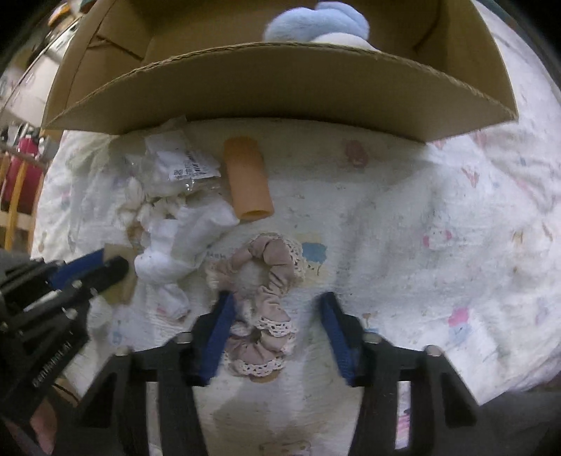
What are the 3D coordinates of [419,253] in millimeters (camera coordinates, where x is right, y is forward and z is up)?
(75, 98, -6)

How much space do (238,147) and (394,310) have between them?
126mm

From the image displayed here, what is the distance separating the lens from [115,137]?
0.136 m

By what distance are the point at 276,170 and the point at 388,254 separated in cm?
7.9

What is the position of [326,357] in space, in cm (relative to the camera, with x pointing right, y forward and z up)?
(2.4, 9.9, -5.9)

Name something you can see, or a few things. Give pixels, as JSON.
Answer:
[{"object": "dusty-pink lace scrunchie", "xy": [270, 280]}]

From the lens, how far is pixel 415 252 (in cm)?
9.9

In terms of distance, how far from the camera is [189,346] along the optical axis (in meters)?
0.070

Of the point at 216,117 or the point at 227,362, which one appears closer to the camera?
the point at 227,362

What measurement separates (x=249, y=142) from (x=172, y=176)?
0.165ft

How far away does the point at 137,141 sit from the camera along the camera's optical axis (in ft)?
0.435

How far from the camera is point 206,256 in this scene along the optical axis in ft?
0.396

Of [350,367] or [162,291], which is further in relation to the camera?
[162,291]

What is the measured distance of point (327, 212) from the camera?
0.113m

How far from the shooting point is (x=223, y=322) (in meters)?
0.093

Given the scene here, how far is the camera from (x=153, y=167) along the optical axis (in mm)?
101

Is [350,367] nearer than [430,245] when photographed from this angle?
Yes

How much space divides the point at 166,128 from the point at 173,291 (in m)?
0.111
